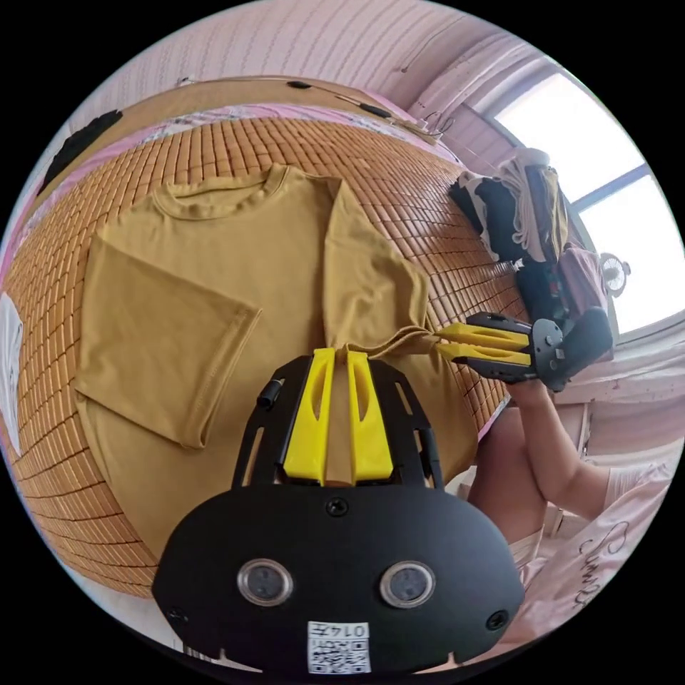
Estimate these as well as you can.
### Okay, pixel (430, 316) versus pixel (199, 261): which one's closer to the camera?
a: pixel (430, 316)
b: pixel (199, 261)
b

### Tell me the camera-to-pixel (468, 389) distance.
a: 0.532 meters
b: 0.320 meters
b

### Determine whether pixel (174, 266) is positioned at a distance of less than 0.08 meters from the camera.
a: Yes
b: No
b

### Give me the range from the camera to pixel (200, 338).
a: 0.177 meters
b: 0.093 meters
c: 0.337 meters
a

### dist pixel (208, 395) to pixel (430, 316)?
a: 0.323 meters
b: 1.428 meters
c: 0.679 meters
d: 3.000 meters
a

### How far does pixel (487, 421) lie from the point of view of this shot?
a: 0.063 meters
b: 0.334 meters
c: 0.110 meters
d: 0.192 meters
b

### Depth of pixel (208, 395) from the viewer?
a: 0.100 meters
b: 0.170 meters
b

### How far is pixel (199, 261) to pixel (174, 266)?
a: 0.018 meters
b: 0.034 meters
b

